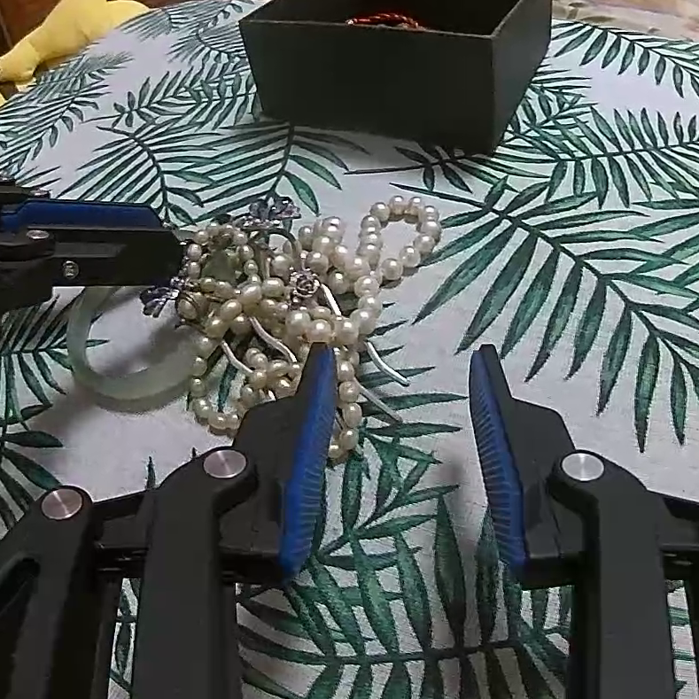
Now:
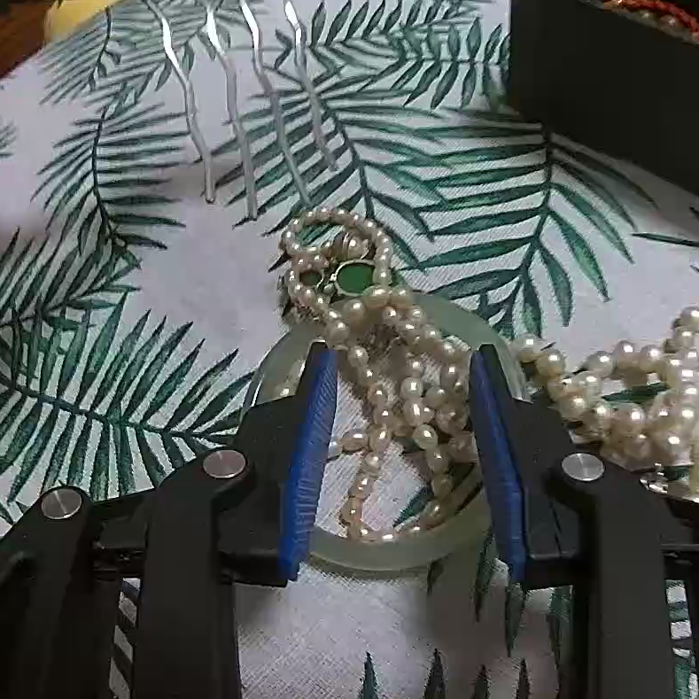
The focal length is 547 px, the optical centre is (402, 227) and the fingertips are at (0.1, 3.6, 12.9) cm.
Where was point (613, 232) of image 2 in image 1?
[330, 175]
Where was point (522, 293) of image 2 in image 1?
[257, 223]
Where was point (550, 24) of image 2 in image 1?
[270, 46]
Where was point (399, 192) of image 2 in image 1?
[184, 184]
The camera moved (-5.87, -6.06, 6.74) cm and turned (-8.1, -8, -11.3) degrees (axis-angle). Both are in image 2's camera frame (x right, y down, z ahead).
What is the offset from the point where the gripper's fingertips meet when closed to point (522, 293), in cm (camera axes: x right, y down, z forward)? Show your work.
Match in image 1: (257, 223)
Lens distortion: small
With the camera's turn undone = (257, 223) rotated by (8.1, 8, 11.3) degrees = (346, 126)
Disparity in x = 346 - 522 = -176 px
Pixels from centre = 346 - 402 = -56 px
Depth = (focal length * move right - pixels from centre * move ahead) / disparity = (547 * (-5.87) - (-56) * 6.74) / (-176) = (-3210.89 - (-377.44)) / (-176) = -2833.45 / (-176) = 16.1 cm
Right of the camera = (x - centre x) * depth / focal length = (522 - 402) * 16.1 / 547 = 3.5 cm
Down from the camera = (y - centre y) * depth / focal length = (293 - 227) * 16.1 / 547 = 1.9 cm
From the fingertips = (right, down, depth) - fingertips = (3.5, 1.9, 16.1) - (0.1, 3.6, 12.9) = (3.4, -1.7, 3.2) cm
Would closing now pinch that exact spot? no
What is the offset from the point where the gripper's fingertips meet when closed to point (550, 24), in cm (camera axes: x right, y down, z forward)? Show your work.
Match in image 1: (270, 46)
Lens distortion: too large to triangulate
Estimated depth: about 17.0 cm
Right of the camera: about 5.0 cm
Down from the camera: about -6.8 cm
From the fingertips = (right, down, depth) - fingertips = (5.0, -6.8, 17.0) - (0.1, 3.6, 12.9) = (4.9, -10.4, 4.1) cm
Would closing now pinch that exact spot? no
